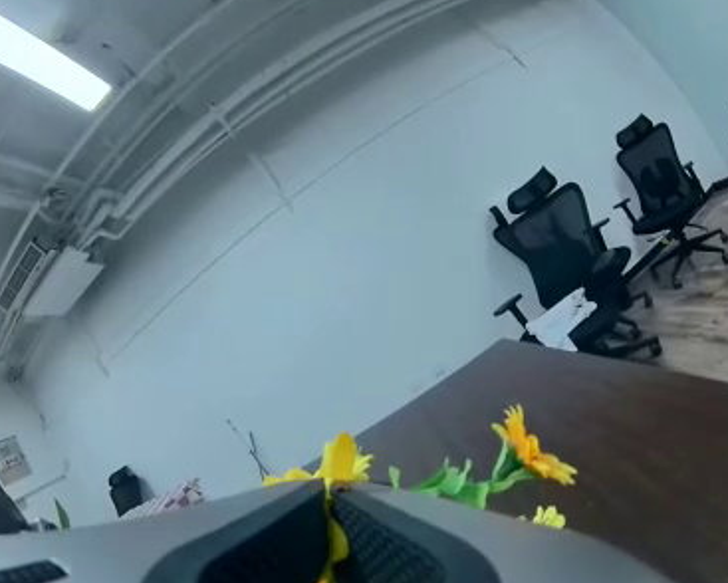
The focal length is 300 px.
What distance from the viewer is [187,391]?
7.450 ft

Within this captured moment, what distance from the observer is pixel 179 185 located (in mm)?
2369

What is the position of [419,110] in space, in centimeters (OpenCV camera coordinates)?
(46.1, -144.8, 224.6)

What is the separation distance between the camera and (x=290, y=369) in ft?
7.273

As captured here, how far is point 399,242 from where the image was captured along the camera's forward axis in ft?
7.228

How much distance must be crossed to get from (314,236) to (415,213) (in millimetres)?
773

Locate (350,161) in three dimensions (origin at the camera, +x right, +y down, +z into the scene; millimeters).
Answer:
(-94, -1012, 2266)

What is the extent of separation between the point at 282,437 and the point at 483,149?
2.770 m

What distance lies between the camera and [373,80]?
7.515 feet

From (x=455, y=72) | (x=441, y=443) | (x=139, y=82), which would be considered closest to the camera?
(x=441, y=443)

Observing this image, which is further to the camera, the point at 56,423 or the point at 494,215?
the point at 56,423

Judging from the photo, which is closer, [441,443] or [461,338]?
[441,443]

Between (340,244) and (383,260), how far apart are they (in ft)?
1.136

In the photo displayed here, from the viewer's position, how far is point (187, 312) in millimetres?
2308

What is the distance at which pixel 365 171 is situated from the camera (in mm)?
2253

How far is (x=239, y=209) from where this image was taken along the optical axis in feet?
7.600

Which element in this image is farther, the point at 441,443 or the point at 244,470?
the point at 244,470

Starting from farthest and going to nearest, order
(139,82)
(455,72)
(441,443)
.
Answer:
(455,72) > (139,82) > (441,443)

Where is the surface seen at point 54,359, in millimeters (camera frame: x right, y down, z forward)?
(-3661, 714, 2406)

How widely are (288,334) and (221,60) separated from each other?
217.5cm

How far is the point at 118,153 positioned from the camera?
1.833 metres

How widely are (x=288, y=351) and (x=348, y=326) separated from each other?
1.677ft

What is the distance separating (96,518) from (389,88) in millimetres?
5801
